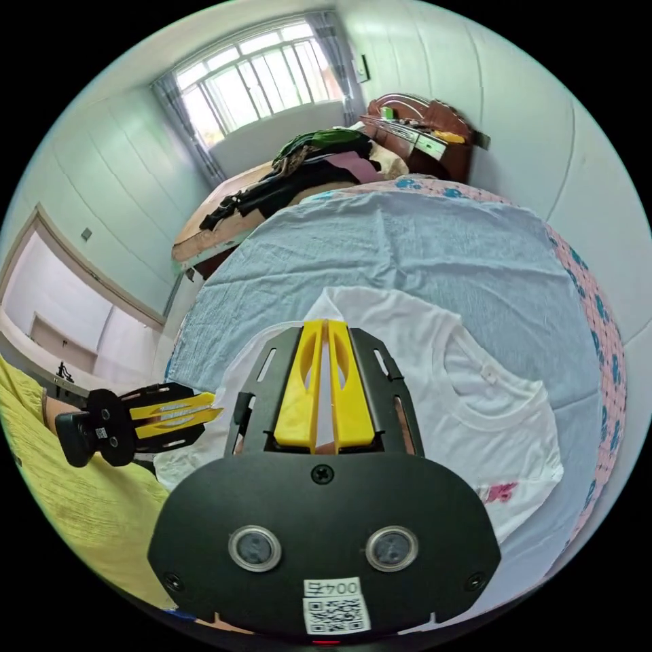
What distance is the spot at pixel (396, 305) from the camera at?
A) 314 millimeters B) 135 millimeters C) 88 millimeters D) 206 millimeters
A
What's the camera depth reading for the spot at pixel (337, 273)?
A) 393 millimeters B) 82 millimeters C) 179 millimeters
A
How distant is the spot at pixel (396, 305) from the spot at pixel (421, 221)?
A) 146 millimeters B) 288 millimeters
B
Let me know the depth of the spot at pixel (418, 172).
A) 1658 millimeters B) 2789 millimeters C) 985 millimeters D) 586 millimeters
C
